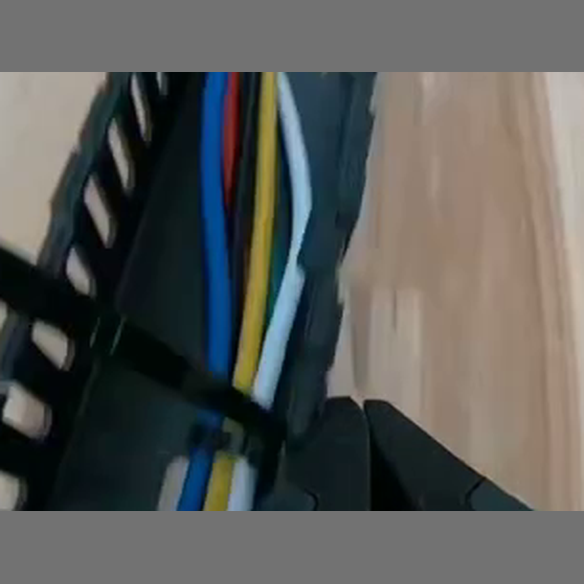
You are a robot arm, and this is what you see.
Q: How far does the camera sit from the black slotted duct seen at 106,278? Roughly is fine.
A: 138 mm
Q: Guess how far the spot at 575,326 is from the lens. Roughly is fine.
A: 155 mm
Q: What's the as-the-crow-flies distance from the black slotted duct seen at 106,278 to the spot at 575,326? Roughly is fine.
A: 114 mm
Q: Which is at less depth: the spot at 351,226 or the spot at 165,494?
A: the spot at 165,494
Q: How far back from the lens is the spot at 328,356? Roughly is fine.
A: 138 mm
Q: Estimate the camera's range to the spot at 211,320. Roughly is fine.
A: 135 mm
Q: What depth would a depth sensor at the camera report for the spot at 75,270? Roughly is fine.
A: 127 mm
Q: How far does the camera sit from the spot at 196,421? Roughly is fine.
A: 133 mm
